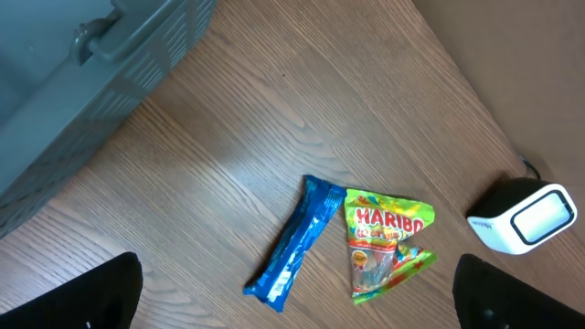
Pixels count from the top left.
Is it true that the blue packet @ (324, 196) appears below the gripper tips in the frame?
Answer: no
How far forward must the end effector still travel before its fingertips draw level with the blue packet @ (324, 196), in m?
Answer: 0.261 m
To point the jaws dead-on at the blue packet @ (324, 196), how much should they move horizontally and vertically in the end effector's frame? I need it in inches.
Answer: 1.6 in to the right, 5.4 in down
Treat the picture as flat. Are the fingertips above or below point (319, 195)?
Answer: below
